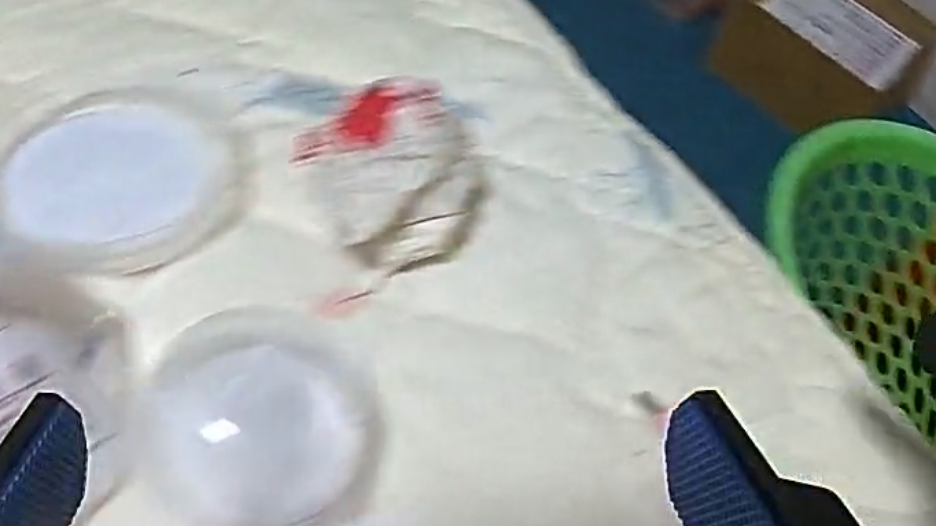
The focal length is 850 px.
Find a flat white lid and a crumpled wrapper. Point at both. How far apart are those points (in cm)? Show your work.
Flat white lid: at (113, 186), depth ≈ 28.5 cm
Crumpled wrapper: at (394, 172), depth ≈ 25.2 cm
Offset in the image plane ≈ 9.7 cm
Depth offset = 28.5 - 25.2 = 3.3 cm
Distance = √(offset in the image plane² + depth offset²) = √(9.7² + 3.3²) = 10.2 cm
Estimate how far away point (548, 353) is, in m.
0.257
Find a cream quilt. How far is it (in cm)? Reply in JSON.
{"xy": [511, 14], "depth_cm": 38.7}
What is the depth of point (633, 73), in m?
0.893
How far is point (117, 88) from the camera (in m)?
0.323
